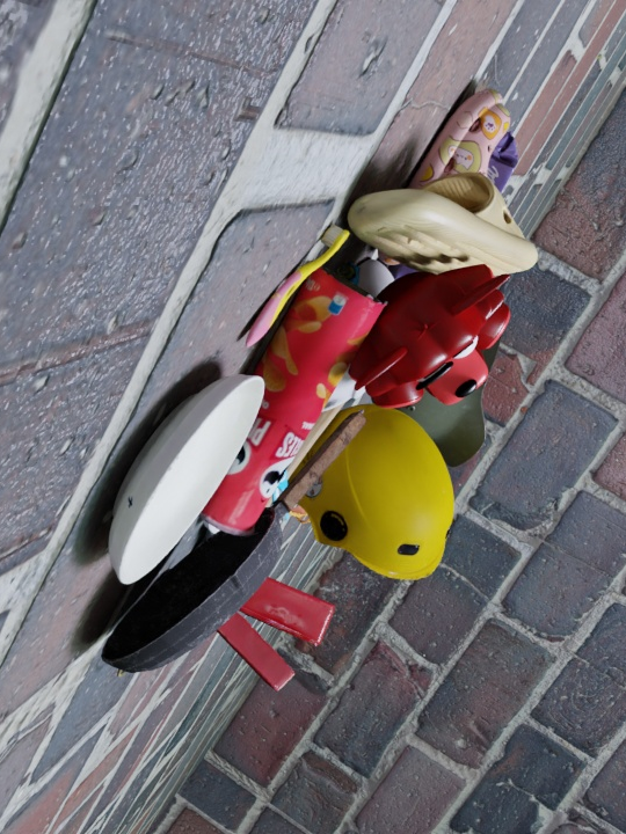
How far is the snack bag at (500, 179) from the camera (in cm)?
114.2
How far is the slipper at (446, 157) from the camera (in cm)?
105.1
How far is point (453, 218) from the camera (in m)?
0.91
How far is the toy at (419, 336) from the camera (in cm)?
94.6
